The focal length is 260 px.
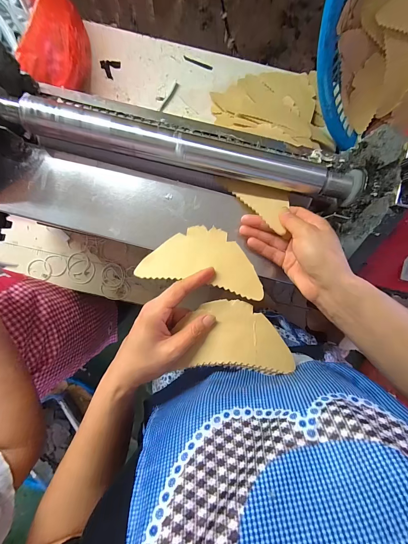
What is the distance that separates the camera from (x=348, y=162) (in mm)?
380

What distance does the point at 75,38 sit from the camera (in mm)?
470

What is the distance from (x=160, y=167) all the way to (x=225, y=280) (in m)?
0.168

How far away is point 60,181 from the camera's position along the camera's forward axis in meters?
0.346

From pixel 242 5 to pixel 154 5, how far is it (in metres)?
0.214

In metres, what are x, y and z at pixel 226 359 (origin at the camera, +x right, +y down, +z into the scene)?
(0.026, 0.101, 0.296)

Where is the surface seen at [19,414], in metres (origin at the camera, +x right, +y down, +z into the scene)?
(-0.210, 0.163, 0.294)

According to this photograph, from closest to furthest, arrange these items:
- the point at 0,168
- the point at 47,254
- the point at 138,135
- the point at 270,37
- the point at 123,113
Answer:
1. the point at 138,135
2. the point at 0,168
3. the point at 123,113
4. the point at 47,254
5. the point at 270,37

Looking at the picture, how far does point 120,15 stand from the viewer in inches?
26.36

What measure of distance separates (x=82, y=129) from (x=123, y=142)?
50mm

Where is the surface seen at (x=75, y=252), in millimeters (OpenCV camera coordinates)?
(-271, -41, 543)

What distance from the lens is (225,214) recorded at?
0.364m

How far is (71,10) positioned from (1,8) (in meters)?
0.114

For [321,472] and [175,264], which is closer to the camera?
[321,472]

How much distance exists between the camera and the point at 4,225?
0.380m

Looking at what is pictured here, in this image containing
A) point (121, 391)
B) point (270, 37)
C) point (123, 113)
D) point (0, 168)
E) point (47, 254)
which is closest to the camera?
point (121, 391)

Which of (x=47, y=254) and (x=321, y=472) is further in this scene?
(x=47, y=254)

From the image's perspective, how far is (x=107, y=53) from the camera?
0.515 m

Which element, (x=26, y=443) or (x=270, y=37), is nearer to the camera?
(x=26, y=443)

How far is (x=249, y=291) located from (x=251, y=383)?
106mm

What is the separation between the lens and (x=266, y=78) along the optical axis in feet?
1.721

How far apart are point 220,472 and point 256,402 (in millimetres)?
113

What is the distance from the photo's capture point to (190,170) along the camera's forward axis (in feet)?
1.087
